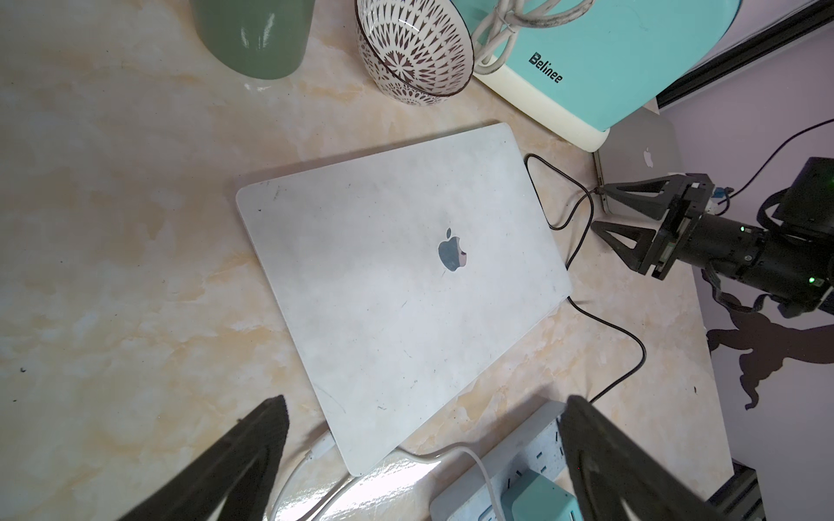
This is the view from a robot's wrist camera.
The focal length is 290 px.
Ignoring sideways offset, the teal charger seen at <534, 500> is ahead of the fingertips along the tool axis by 0.060 m.
In the photo, the glazed green ceramic cup seen at <256, 33> is found to the left of the gripper.
The distance between the lens and the glazed green ceramic cup seen at <256, 33> is 0.195 m.
Relative to my fingers, the teal charger seen at <534, 500> is on my right.
